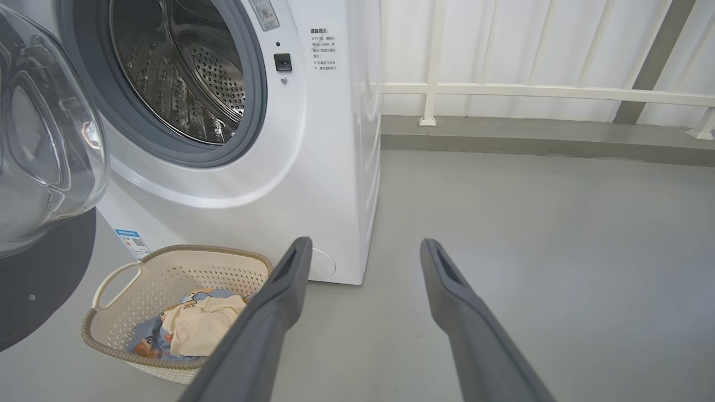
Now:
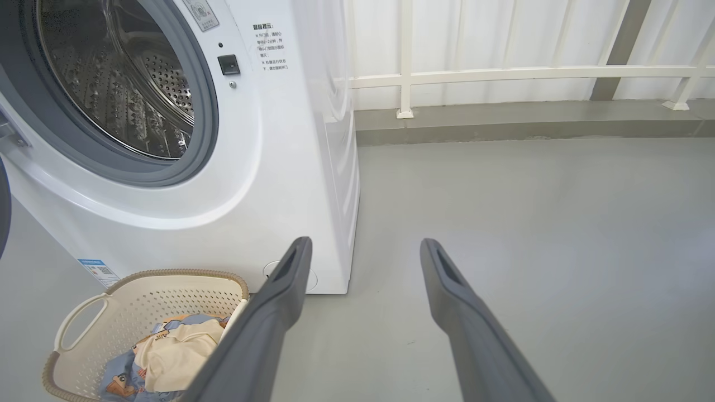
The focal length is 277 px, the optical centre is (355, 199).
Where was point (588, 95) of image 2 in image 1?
[612, 117]
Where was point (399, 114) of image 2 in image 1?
[421, 121]
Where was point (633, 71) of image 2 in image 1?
[659, 97]
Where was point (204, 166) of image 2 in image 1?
[245, 152]
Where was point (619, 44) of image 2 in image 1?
[647, 70]
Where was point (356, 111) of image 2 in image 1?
[382, 116]
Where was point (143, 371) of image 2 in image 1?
[169, 335]
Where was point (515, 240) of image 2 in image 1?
[527, 252]
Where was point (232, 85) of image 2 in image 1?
[283, 80]
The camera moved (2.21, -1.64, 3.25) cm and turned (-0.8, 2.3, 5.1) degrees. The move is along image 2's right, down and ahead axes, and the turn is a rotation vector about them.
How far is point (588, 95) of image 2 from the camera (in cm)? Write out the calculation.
Same point in image 1: (612, 117)
Lens distortion: too large to triangulate
Depth ≈ 110.7 cm
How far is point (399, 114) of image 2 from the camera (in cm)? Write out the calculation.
Same point in image 1: (421, 121)
Lens distortion: small
Corrected for the turn = (421, 121) rotated by (0.8, -2.3, -5.1) degrees = (402, 112)
Parallax in x = 402 - 399 = 3 px, too small to triangulate
Depth ≈ 113.0 cm
